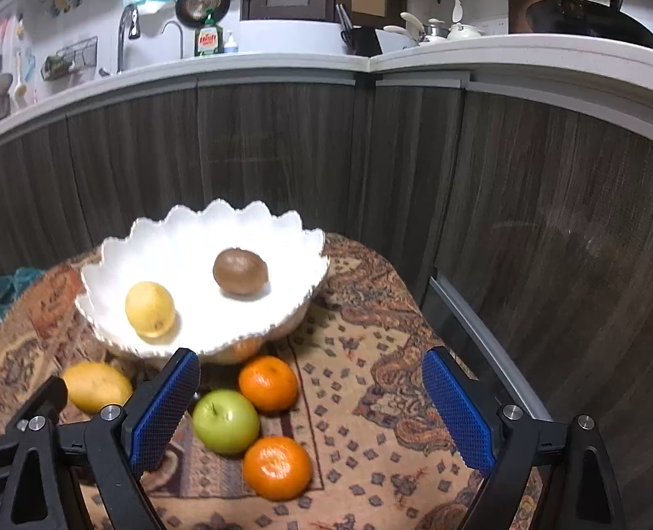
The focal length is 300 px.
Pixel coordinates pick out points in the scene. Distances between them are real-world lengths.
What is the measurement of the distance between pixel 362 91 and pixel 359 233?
41.7cm

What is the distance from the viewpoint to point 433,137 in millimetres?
451

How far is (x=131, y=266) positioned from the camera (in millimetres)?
329

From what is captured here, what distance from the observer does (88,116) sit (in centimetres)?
52.3

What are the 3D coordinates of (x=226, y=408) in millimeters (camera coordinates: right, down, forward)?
(-67, 98, 178)

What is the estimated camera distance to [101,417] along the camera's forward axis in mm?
57

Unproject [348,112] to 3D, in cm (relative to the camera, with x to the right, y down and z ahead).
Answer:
(6.0, -39.6, 70.1)

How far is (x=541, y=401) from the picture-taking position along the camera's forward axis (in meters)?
0.26

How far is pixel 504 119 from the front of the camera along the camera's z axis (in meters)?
0.29

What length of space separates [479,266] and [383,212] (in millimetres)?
353

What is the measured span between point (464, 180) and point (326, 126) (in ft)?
1.43

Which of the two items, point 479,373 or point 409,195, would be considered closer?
point 479,373

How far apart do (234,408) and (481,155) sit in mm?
412

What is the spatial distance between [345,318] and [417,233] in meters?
0.30

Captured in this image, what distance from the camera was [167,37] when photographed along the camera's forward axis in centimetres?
81.7

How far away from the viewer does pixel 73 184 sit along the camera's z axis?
600 mm

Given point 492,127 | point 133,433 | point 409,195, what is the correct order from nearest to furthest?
point 133,433
point 492,127
point 409,195

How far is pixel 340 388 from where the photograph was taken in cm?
24.5

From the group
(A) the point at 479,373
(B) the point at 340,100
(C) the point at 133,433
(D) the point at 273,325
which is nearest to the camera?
(C) the point at 133,433

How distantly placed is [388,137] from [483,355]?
1.626ft

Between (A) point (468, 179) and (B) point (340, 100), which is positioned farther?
(B) point (340, 100)

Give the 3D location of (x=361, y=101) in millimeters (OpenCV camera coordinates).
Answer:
(96, -426, 690)

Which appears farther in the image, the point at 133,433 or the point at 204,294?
the point at 204,294
